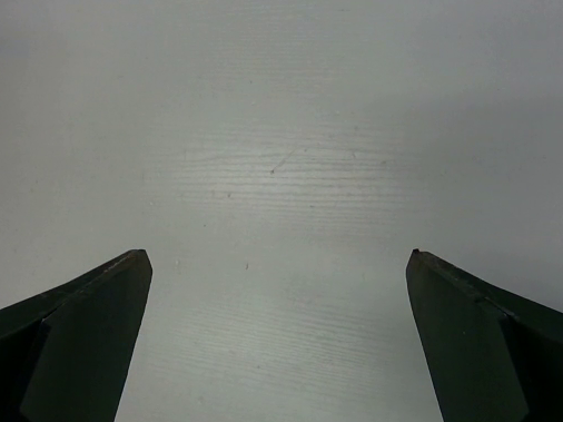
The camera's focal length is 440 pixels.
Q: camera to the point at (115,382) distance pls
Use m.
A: 0.120 m
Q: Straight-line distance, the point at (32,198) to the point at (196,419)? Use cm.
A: 21.6 cm
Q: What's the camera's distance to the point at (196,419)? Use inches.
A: 12.2 in
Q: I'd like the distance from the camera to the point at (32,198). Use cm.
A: 35.1 cm
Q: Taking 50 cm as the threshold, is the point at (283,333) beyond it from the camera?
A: no
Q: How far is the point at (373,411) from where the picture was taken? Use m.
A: 0.280 m
